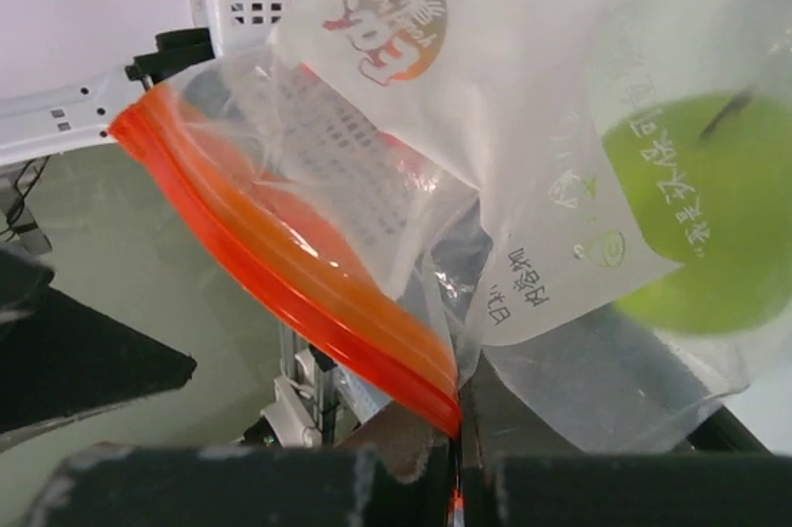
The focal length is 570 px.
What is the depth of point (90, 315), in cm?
22.9
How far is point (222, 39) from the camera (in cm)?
43.2
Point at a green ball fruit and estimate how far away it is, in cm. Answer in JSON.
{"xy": [731, 178], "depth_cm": 26.0}
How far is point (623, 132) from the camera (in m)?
0.284
